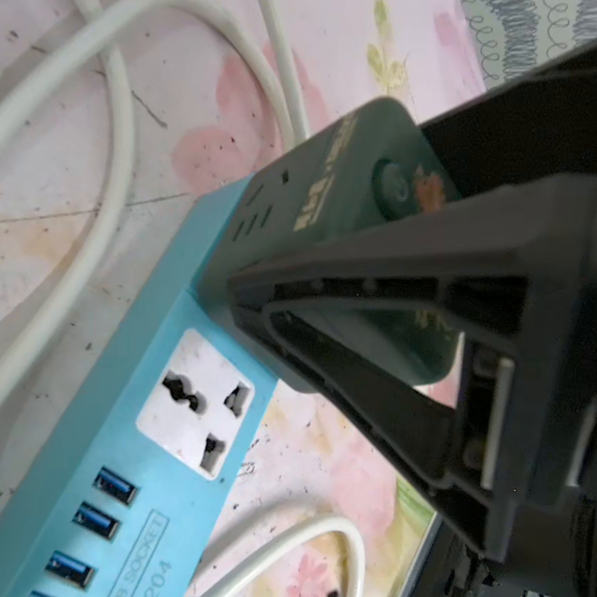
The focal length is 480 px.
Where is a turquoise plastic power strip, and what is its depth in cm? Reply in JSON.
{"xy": [71, 588], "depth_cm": 12.2}
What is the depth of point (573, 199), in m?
0.066
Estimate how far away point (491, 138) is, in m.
0.135
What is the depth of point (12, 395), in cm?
14.3
